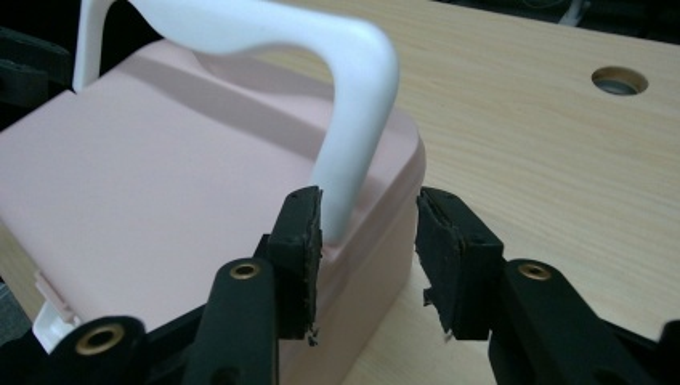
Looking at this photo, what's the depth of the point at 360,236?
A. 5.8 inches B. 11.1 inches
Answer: A
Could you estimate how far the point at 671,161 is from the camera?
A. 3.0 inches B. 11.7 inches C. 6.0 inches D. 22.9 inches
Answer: B
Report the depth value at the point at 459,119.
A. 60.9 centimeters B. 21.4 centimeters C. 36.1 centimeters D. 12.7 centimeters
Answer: C
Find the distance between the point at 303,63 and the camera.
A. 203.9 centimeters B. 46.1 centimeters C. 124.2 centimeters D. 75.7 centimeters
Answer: B
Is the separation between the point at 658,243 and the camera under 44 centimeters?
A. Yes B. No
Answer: A
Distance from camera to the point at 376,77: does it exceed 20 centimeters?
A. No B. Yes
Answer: A
